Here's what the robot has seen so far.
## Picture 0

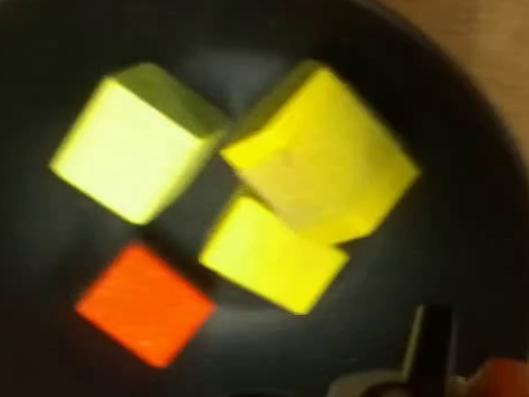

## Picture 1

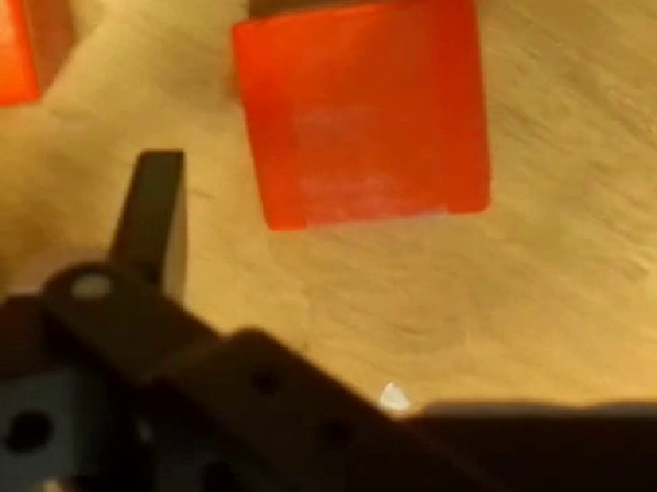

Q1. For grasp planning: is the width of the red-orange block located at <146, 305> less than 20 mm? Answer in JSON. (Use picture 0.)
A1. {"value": false}

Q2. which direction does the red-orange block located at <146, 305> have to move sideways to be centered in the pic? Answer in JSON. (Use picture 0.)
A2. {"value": "right"}

